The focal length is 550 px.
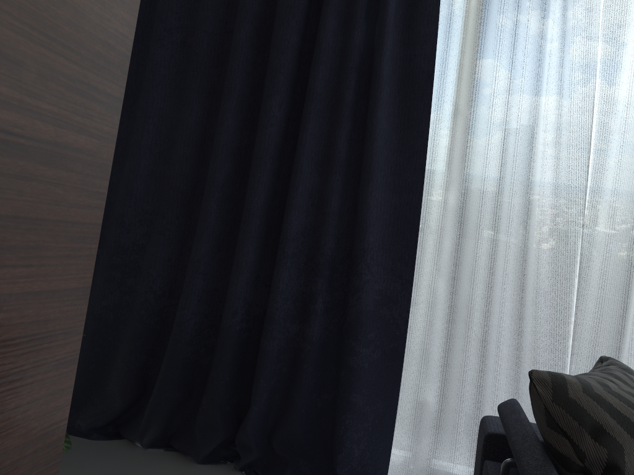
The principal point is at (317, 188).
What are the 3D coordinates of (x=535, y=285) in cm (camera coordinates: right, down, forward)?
(83, 37, 209)

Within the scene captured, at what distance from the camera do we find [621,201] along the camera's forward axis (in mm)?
2050

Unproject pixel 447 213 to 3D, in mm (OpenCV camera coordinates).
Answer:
(524, 97, 2188)

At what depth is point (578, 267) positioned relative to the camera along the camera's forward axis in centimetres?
204

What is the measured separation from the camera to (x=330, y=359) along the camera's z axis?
2192mm

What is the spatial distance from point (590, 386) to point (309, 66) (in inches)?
65.7

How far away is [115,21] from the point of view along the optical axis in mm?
1062

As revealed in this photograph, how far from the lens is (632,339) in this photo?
2.00m

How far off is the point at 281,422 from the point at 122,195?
3.80 ft

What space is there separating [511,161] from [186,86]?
1399mm

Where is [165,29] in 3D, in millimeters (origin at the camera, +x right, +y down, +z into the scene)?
(-674, -707, 2424)

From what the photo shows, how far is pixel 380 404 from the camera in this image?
209 centimetres

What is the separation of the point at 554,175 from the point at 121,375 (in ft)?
6.32

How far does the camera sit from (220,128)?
7.52 feet

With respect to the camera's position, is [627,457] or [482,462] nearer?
[627,457]

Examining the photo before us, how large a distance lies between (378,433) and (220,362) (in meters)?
0.67

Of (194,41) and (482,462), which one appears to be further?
(194,41)

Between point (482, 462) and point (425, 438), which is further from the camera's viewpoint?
point (425, 438)

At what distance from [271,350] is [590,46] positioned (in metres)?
1.71

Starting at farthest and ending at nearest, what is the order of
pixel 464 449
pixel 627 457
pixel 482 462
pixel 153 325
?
pixel 153 325 > pixel 464 449 > pixel 482 462 > pixel 627 457

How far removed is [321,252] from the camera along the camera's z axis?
7.12 ft

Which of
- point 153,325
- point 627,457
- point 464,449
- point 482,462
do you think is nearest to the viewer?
point 627,457

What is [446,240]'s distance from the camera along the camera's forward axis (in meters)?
2.16
